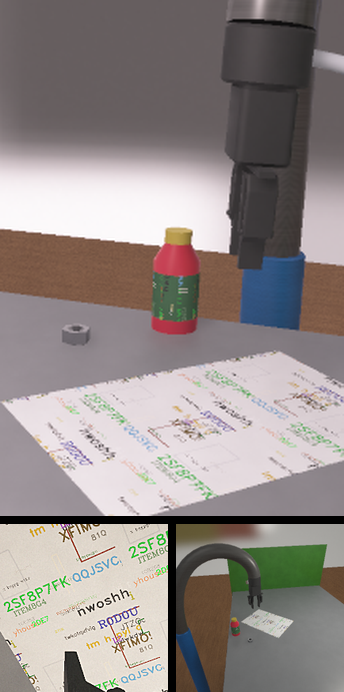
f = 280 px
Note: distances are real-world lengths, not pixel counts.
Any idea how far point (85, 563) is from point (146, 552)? Looks like 0.054 metres.
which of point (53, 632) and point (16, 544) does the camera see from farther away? My answer is point (53, 632).
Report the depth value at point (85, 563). Point (85, 563) sits about 0.251 metres away.
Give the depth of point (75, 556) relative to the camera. Estimated at 0.247 metres.
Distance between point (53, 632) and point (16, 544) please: About 0.095 metres, straight-line.
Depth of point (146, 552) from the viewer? It's about 0.252 metres away.
